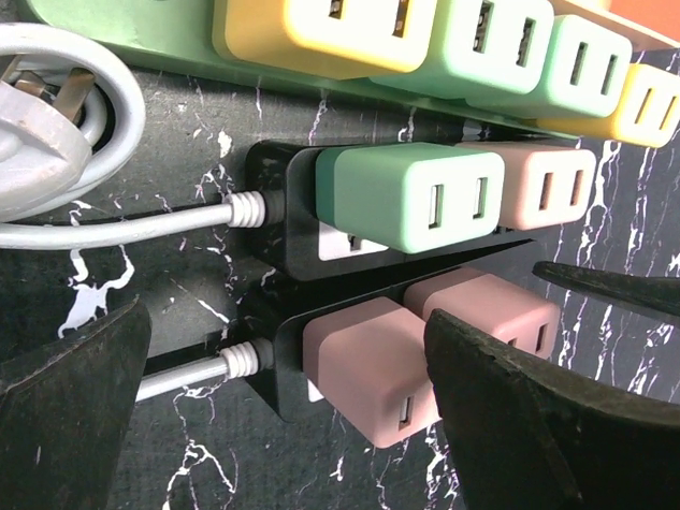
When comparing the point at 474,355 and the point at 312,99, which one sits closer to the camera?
the point at 474,355

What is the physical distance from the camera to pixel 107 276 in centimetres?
15.6

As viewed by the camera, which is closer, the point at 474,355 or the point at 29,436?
the point at 29,436

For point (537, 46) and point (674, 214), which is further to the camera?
point (674, 214)

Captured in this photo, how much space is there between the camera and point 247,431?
21.0 cm

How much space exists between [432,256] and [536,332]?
0.051m

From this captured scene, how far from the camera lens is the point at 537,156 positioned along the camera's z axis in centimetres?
15.2

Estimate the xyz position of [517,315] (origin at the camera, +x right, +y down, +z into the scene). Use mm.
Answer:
(62, 21, 171)

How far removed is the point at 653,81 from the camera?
172 millimetres

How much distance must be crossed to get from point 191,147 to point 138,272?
0.049 metres

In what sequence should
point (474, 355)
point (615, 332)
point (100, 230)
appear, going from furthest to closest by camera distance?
point (615, 332) → point (100, 230) → point (474, 355)

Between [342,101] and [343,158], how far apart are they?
60mm

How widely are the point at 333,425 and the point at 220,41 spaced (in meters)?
0.191

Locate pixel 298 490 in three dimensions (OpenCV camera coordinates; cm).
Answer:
(-2.2, 12.3, 23.9)

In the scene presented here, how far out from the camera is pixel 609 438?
67 mm

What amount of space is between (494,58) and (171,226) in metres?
0.106

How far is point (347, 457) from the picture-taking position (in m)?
0.254

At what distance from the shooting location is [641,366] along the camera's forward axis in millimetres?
452

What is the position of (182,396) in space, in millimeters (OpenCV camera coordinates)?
(-65, 59, 185)

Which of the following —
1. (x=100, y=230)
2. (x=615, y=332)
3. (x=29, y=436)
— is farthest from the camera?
(x=615, y=332)

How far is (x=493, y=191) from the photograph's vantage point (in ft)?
0.469

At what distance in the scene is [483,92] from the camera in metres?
0.144

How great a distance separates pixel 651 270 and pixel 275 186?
37.1 centimetres
